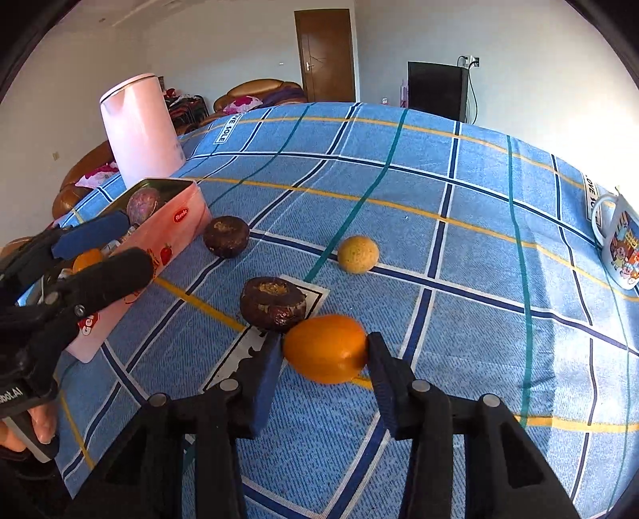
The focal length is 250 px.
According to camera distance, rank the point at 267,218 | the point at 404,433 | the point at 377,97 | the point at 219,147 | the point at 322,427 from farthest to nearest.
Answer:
the point at 377,97 → the point at 219,147 → the point at 267,218 → the point at 322,427 → the point at 404,433

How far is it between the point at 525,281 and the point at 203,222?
0.952 feet

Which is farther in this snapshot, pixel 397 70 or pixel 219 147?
pixel 397 70

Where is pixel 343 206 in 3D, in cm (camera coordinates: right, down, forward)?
(1.9, -6.4, 22.1)

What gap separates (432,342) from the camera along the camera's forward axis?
126 millimetres

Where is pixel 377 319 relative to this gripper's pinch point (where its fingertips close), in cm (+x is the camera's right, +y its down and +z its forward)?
(3.1, -1.0, 1.2)

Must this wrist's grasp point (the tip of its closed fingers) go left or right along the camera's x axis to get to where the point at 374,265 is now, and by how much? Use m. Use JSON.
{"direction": "right", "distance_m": 0.033}

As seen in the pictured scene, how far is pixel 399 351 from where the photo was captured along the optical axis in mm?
126

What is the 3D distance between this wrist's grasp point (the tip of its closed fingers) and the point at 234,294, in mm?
74

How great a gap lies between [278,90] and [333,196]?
3.69 m

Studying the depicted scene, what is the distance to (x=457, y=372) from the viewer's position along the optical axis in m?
0.11

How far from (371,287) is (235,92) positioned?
13.324 ft

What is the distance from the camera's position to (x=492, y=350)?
11.4 centimetres

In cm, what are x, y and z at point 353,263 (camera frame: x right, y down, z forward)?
(2.0, -0.7, 15.9)

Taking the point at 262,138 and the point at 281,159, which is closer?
the point at 281,159

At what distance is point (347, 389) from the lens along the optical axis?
11.6 centimetres

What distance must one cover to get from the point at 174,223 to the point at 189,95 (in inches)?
176.94

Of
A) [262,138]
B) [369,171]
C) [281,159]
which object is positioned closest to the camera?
[369,171]

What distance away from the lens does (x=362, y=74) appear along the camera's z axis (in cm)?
296.6

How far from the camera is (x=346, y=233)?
195 mm

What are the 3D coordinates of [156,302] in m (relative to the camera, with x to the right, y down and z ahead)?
(-0.133, 0.022, 0.163)

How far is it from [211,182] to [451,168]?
309mm

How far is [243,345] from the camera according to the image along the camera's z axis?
137 millimetres

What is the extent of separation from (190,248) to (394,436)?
0.22 meters

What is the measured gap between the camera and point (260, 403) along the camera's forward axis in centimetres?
7.4

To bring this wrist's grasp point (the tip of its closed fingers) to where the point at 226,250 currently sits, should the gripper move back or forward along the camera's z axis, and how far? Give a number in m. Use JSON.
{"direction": "forward", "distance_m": 0.049}

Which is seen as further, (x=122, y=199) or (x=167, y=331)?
(x=122, y=199)
